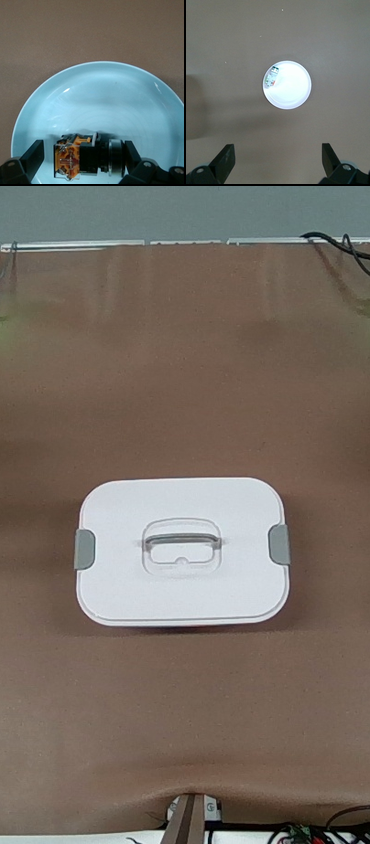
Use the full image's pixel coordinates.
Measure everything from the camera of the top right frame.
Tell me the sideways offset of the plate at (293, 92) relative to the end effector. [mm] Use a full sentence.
In the left-right direction, the plate at (293, 92) is displaced from the claw by 35 mm right.

